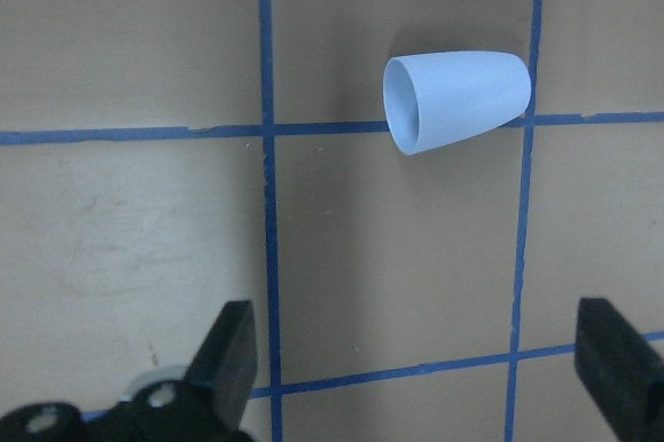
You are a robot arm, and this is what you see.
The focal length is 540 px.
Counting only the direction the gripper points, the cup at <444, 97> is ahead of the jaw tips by 10.1 inches.
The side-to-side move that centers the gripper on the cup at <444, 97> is 1.3 inches right.
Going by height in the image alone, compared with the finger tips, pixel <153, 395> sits lower.
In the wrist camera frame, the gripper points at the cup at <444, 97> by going up.
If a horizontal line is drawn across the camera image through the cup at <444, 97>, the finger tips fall below it.
